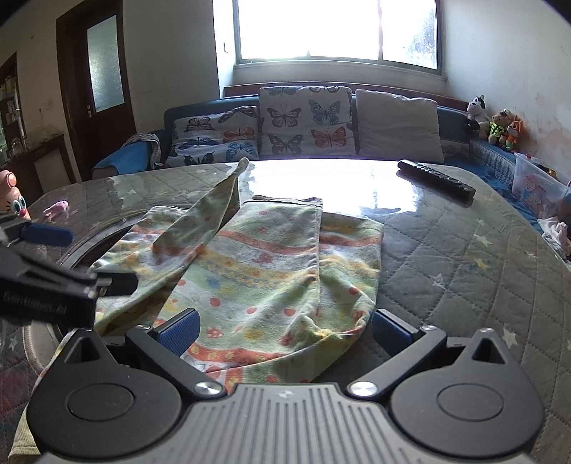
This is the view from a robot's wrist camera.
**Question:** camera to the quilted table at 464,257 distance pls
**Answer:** Approximately 0.27 meters.

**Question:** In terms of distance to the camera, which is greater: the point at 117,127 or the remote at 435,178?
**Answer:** The point at 117,127.

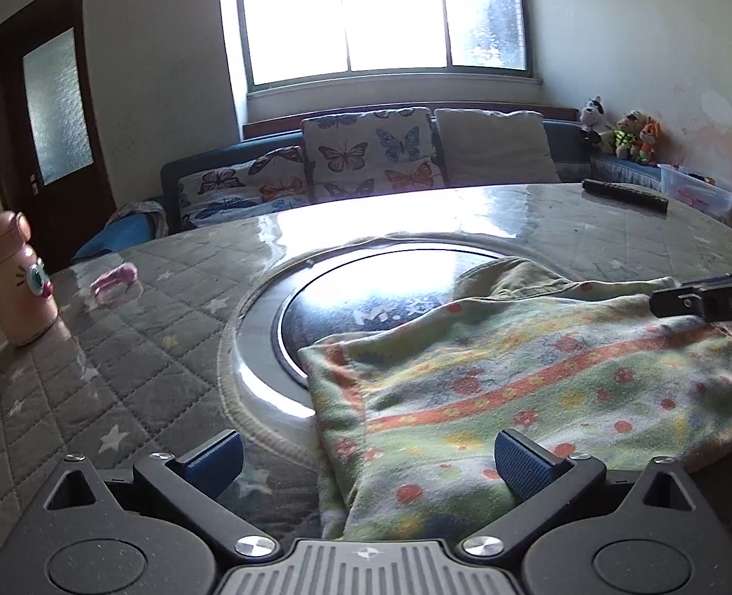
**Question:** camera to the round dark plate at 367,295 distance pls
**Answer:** Approximately 0.33 meters.

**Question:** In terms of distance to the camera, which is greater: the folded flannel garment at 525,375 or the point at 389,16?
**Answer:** The point at 389,16.

